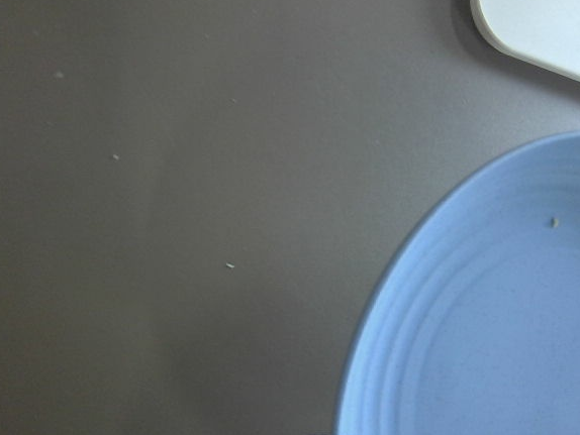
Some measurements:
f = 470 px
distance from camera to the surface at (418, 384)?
16.8 cm
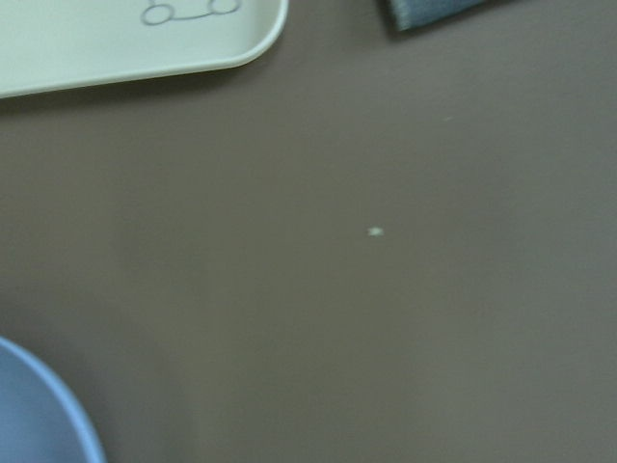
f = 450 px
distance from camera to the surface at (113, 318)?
26.3 cm
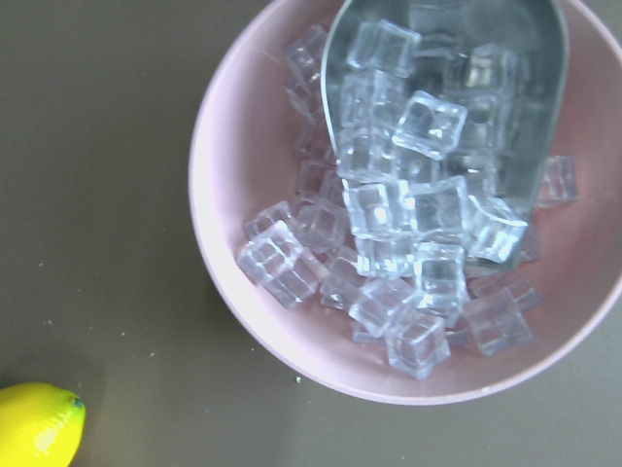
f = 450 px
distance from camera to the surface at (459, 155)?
20.6 cm
